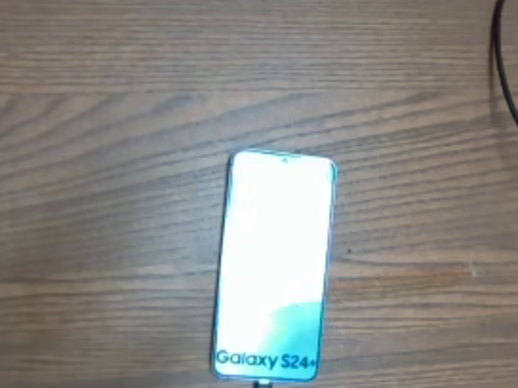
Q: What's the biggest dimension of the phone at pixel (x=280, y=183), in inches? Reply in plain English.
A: 6.2 inches end to end.
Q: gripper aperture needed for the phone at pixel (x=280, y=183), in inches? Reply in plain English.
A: The phone at pixel (x=280, y=183): about 3.0 inches.
